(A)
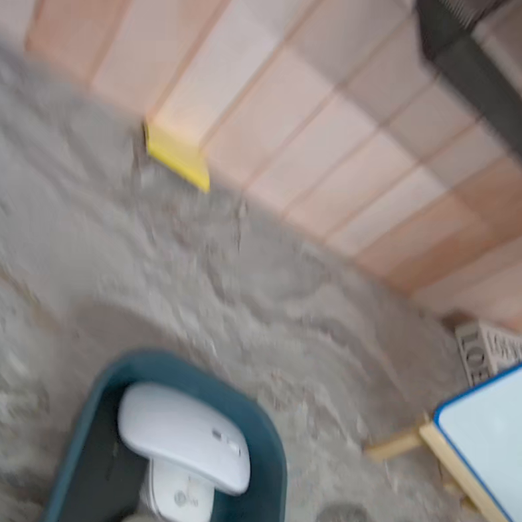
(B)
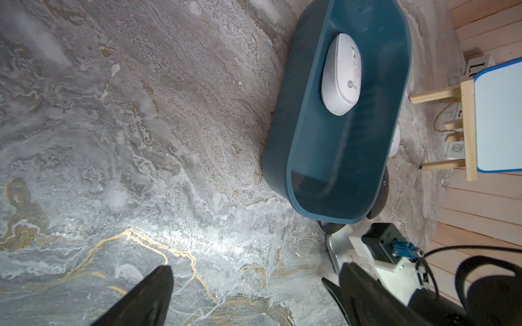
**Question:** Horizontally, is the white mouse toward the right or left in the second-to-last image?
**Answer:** Left.

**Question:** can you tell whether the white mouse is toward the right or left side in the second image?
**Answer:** Right.

